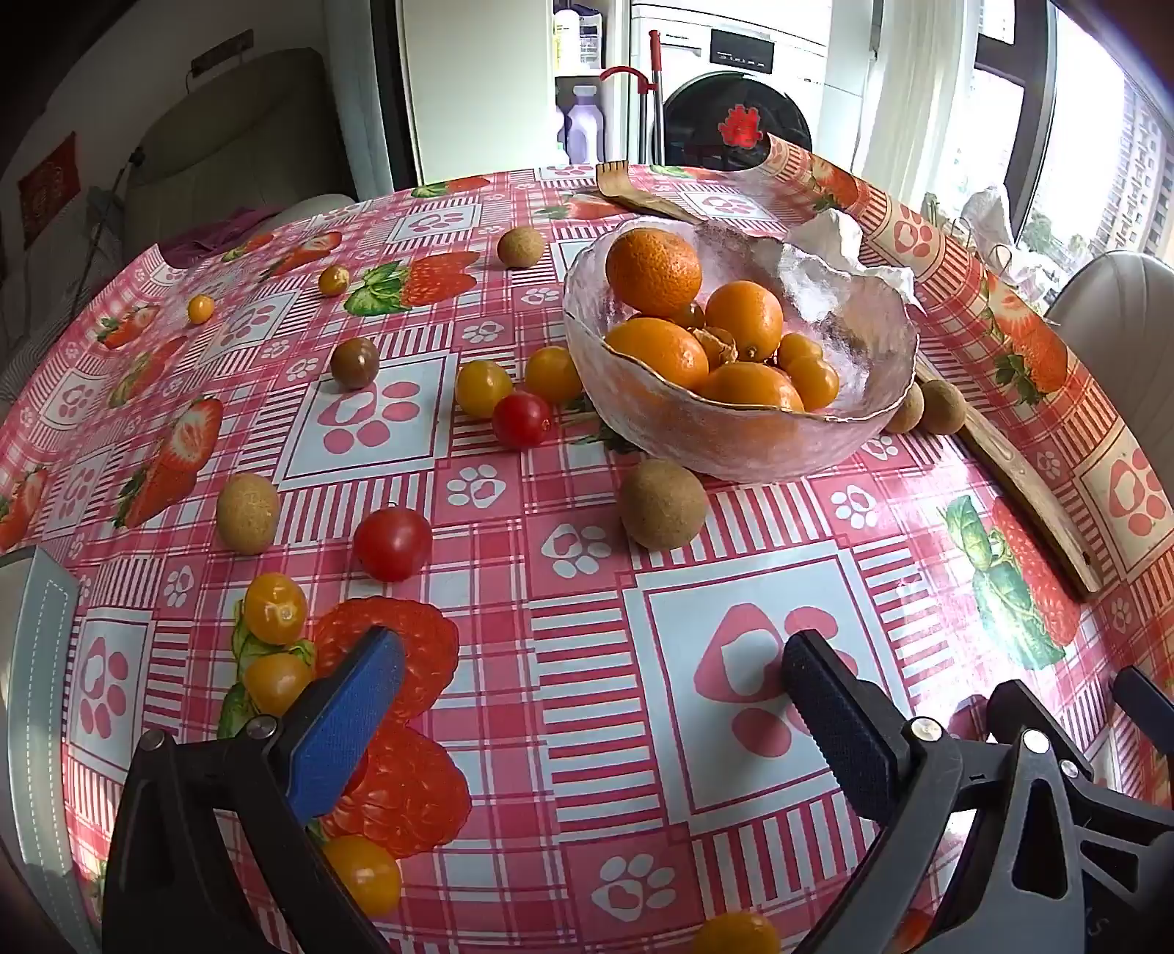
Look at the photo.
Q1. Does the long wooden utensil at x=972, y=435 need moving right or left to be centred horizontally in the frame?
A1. Left

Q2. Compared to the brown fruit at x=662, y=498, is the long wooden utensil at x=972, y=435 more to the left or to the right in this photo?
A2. Right

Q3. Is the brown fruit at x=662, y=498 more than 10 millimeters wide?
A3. Yes

